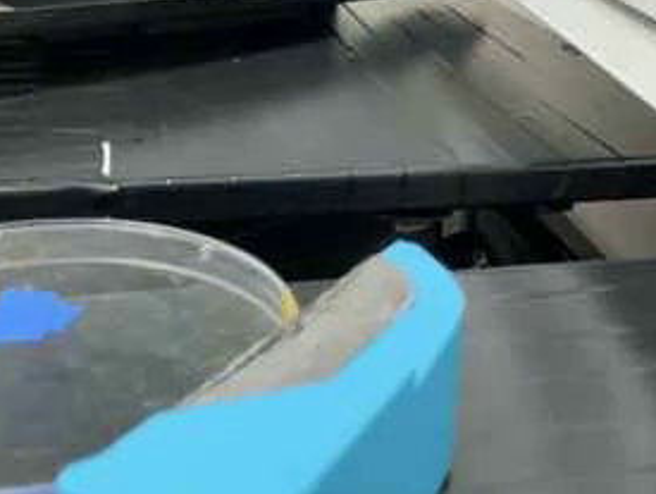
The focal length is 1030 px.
Query: Give me the range from the camera to the point at (273,187). A rough figure will do. Answer in a sentence.
Result: It's 0.29 metres away.
Query: What is the Euclidean distance between the point at (533,149) and the point at (411,27)? A rough figure will do. Tell me briefly.
Result: Roughly 0.16 metres.
Query: Estimate the distance that separates the point at (223,208) and the point at (604,411). A rough figure will do. Answer in a sentence.
Result: The distance is about 0.14 metres.
Query: Give me the range from the camera to the point at (604,411). A rough figure will do. Tell me briefly.
Result: Maybe 0.18 metres.
Query: Find which of the point at (282,254) and the point at (626,106) lies farther from the camera. Answer in a sentence.
Result: The point at (626,106) is further.
Query: please estimate depth for the point at (223,208)
A rough figure will do. Answer in a sentence.
Result: I'd estimate 0.29 metres.
